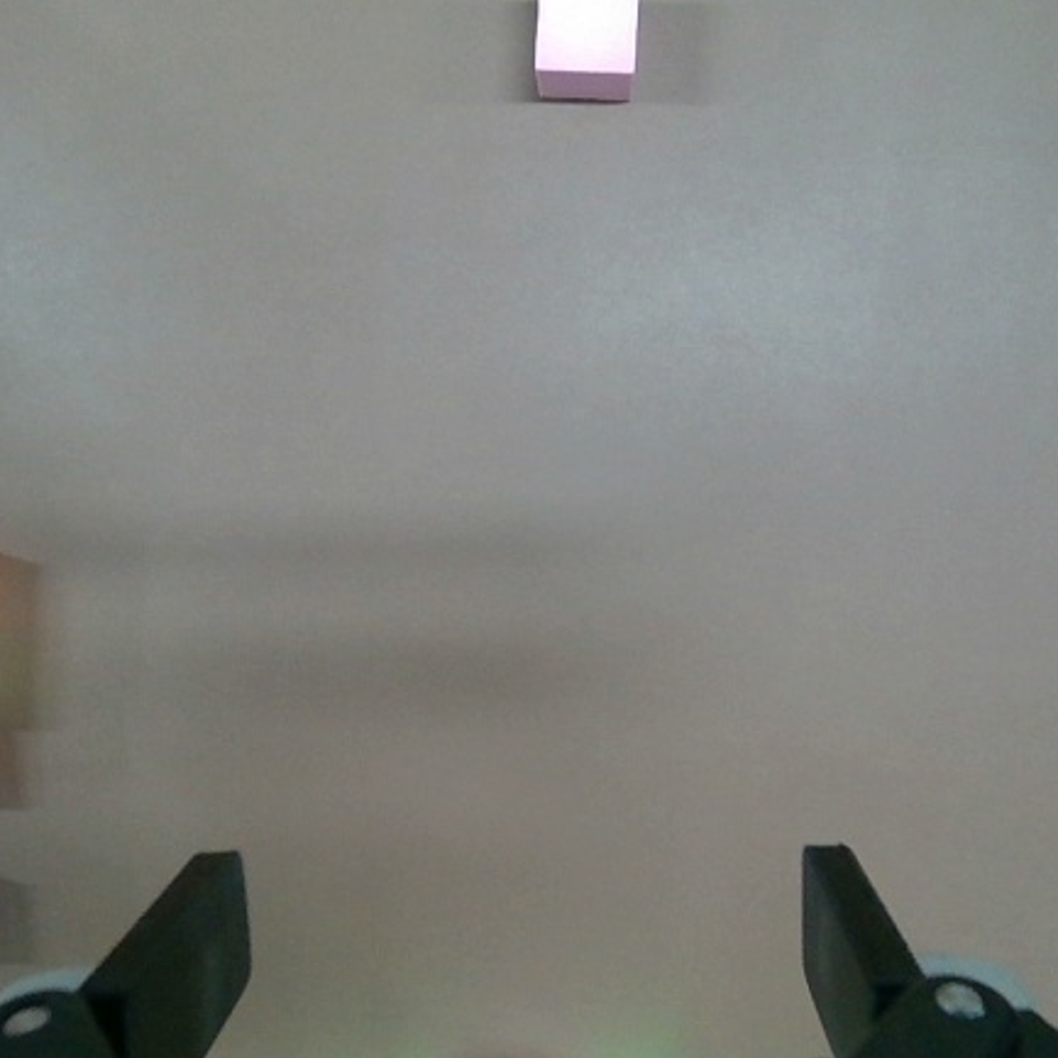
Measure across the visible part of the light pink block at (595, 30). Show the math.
Actual span ≈ 5.7 cm
Opposite edges: (539, 28), (636, 33)
Apparent span = √((636 − 539)² + (33 − 28)²) = 97 px
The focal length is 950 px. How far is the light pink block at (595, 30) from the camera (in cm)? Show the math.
Distance from the camera = focal length × actual span / apparent span = 950 × 5.7 / 97 = 55.8 cm
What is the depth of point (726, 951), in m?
0.701
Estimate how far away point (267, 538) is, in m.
0.661
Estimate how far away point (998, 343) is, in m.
0.634
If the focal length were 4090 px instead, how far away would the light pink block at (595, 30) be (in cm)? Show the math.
Distance from the camera = focal length × actual span / apparent span = 4090 × 5.7 / 97 = 240.3 cm
